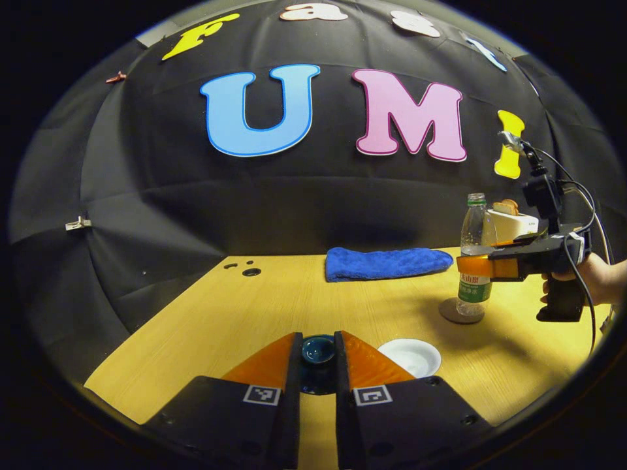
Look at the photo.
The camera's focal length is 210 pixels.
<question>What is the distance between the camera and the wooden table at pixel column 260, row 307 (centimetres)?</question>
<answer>39.1 centimetres</answer>
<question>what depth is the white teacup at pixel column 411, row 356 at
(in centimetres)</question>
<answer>19.2 centimetres</answer>
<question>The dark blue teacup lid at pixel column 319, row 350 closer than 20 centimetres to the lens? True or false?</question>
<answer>true</answer>
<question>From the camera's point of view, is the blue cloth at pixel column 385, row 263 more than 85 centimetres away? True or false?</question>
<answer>false</answer>
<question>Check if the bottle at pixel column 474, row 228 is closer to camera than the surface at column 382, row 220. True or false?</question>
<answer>true</answer>
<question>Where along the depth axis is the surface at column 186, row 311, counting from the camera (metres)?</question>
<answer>0.350 metres</answer>
